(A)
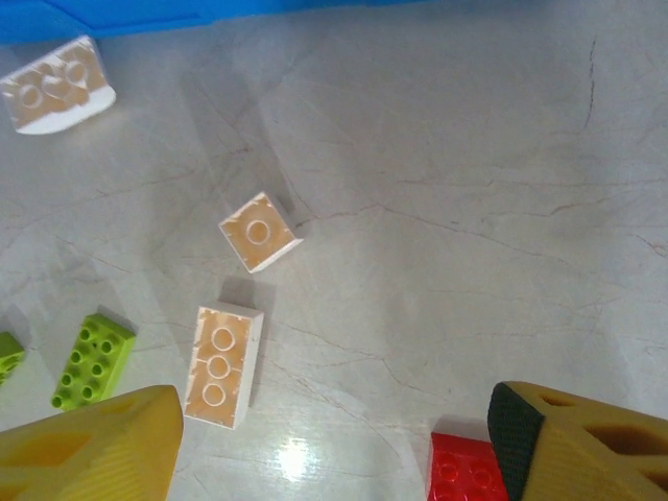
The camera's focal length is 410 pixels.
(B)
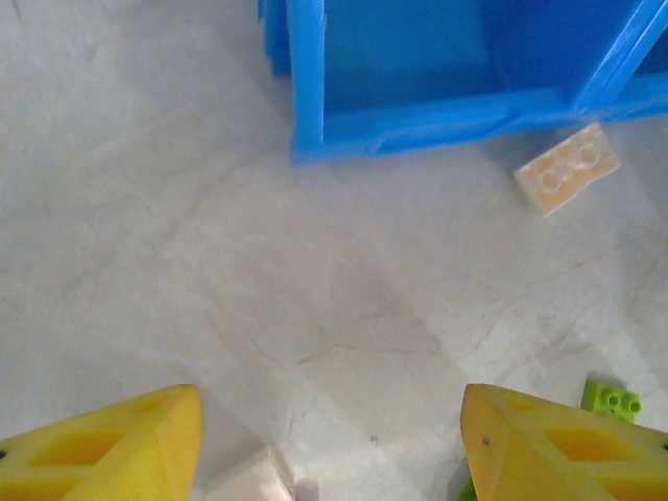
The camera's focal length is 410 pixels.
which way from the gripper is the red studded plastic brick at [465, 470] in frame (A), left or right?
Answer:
right
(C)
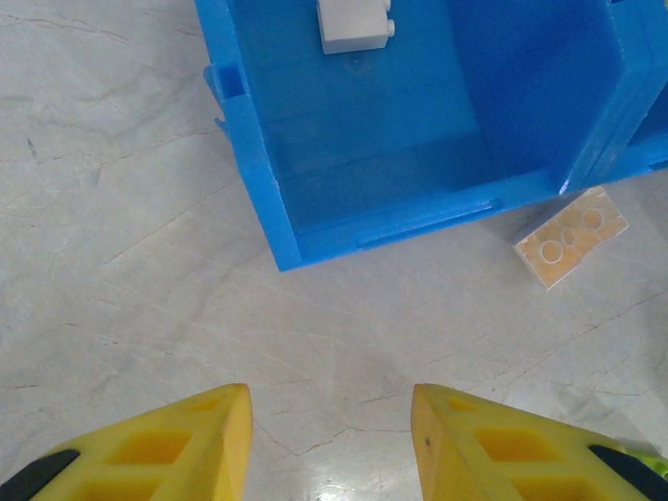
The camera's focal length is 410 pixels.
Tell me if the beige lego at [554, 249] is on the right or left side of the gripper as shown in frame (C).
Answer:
right
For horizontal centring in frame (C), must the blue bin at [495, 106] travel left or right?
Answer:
left
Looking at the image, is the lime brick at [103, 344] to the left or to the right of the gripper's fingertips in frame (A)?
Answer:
left
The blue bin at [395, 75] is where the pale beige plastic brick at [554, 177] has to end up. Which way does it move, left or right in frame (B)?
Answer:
left
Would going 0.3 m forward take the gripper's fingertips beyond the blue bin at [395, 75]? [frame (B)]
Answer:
yes
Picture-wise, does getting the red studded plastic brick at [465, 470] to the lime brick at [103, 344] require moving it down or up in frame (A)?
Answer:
up
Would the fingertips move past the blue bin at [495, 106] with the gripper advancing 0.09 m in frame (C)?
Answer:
no
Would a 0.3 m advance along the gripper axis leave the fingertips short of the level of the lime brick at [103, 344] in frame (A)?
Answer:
no
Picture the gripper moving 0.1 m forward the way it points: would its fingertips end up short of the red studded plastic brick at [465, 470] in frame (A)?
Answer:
no
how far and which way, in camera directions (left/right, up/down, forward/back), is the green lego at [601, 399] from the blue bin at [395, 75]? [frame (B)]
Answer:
right: 0.132 m, then down: 0.200 m, then forward: 0.008 m
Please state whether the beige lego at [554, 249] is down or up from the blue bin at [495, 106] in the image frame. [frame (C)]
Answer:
down
